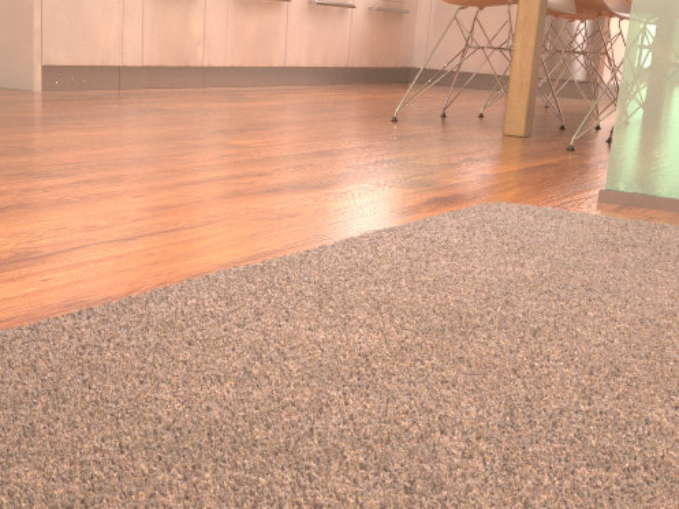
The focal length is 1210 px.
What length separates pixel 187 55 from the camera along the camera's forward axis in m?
5.49

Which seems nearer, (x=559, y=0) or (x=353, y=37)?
(x=559, y=0)

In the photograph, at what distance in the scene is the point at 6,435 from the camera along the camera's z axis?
0.85 metres

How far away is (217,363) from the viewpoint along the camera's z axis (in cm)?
108

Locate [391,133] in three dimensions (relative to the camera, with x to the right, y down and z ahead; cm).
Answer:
(16, -38, 393)

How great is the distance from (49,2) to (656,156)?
9.24ft

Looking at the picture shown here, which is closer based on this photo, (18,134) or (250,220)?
(250,220)

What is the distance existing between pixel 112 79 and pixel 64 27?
0.37 m

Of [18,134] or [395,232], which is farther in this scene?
[18,134]

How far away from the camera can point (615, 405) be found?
1029mm

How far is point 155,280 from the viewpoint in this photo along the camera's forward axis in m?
1.50

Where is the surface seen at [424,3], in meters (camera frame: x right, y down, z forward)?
(0.51, -1.49, 7.61)

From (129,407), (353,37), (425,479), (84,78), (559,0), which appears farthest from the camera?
(353,37)

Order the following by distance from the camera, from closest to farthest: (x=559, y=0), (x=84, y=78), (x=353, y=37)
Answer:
1. (x=559, y=0)
2. (x=84, y=78)
3. (x=353, y=37)

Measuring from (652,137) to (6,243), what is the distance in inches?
55.3

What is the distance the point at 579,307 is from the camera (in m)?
1.42

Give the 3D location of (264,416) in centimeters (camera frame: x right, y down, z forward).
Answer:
(-6, 12, 92)

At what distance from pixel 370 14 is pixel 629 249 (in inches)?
212

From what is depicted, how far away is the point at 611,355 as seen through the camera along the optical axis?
1204mm

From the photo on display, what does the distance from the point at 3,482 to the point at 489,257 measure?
3.48 feet

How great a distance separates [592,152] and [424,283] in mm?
2391

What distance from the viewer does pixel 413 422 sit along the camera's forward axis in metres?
0.95

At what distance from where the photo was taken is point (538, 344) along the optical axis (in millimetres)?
1229
